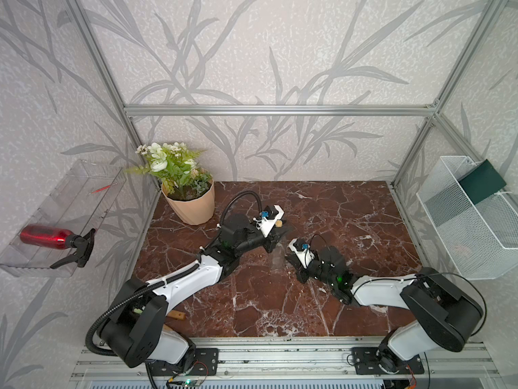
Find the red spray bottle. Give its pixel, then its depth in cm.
(47, 236), 55.8 cm
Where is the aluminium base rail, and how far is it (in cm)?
(227, 359), 76.6 cm
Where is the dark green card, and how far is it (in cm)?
(483, 181), 74.3 cm
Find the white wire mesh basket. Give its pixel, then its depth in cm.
(492, 240), 61.0 cm
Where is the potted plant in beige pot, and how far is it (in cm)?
(189, 190), 103.7 cm
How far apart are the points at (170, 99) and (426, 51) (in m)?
0.906
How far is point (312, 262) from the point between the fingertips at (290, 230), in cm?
12.2
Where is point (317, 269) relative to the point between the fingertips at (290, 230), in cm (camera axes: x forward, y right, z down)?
-1.9, 7.8, 11.9
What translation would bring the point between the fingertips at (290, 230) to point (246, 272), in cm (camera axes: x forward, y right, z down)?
16.3, -15.0, 17.5
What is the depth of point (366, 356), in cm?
75.4
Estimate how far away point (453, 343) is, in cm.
44.0
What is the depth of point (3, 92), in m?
0.544
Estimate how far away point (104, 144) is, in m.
0.885
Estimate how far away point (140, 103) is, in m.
0.953
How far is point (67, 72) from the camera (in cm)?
72.0
